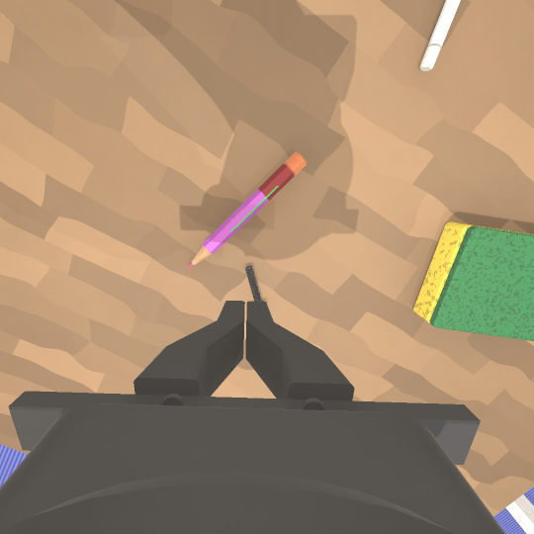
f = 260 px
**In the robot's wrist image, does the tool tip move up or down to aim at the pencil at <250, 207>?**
Up.

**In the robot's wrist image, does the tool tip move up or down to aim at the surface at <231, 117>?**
Up.

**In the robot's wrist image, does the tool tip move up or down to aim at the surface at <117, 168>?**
Up.

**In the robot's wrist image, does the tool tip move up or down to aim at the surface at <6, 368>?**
Down.

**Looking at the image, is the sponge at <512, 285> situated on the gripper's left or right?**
Right.

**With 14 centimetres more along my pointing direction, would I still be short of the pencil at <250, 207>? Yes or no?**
No.

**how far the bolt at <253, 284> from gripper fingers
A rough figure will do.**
7 centimetres.

